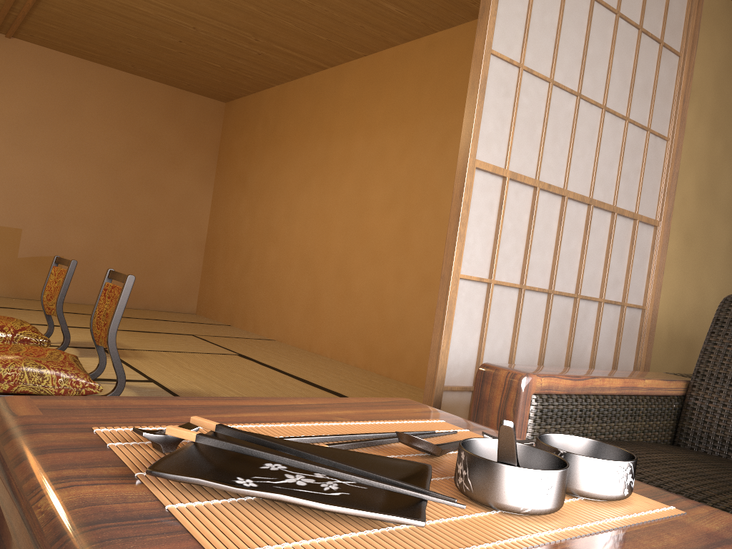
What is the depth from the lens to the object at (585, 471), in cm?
55.2
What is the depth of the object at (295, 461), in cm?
44.6
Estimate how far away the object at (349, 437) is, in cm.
61.1
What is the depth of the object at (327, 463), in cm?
47.0
